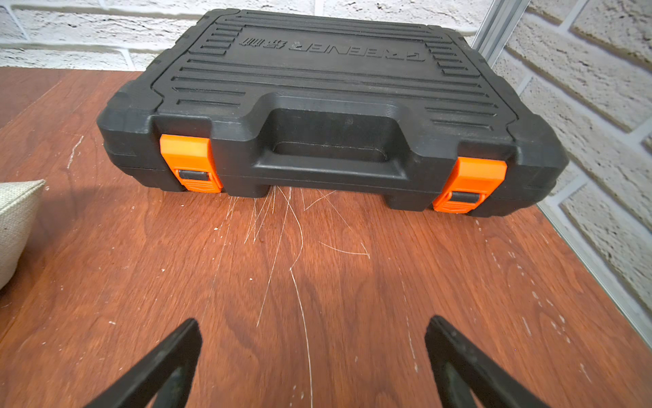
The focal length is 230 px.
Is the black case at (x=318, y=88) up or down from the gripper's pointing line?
Up
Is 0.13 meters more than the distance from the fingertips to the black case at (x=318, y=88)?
No
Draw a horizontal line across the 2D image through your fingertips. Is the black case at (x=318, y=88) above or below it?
Above
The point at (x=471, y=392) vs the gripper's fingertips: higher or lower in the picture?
Lower
